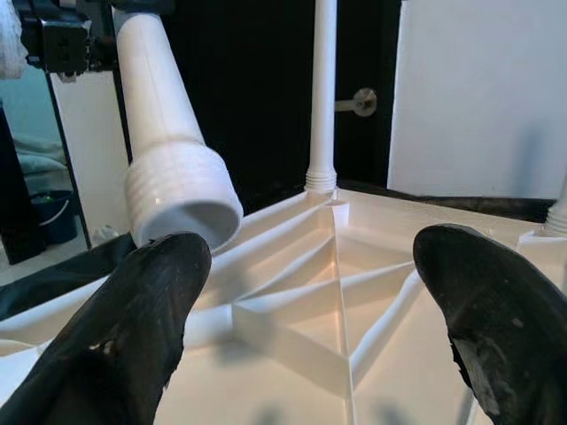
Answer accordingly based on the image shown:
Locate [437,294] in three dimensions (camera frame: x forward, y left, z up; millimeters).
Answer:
(92, -39, -22)

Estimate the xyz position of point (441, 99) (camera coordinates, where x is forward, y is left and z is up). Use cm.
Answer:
(64.7, -28.5, 19.9)

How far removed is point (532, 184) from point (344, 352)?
19.68 inches

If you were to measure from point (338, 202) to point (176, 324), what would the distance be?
481 mm

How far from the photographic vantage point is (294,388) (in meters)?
0.24

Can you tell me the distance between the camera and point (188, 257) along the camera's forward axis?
0.290ft

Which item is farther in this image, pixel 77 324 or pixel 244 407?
pixel 244 407

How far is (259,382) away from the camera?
24.8 cm

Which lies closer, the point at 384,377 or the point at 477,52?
the point at 384,377

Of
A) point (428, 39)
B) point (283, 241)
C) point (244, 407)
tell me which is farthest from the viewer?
point (428, 39)

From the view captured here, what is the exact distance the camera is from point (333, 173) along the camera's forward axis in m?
0.57

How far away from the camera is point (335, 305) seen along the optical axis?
330 mm

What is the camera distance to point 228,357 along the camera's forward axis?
0.27 m

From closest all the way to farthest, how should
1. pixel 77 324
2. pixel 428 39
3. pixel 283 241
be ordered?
pixel 77 324 < pixel 283 241 < pixel 428 39

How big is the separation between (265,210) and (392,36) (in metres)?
0.43

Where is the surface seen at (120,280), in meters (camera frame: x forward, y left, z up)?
(0.070, 0.032, -0.014)

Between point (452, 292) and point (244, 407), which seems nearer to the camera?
point (452, 292)

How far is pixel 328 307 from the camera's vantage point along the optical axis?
327mm

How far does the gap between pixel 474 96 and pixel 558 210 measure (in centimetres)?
36.1

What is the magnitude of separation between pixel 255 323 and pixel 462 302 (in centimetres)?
23.7

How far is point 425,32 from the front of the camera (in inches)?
25.17

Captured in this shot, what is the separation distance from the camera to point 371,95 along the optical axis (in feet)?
2.40

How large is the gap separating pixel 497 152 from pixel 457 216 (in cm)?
33.8
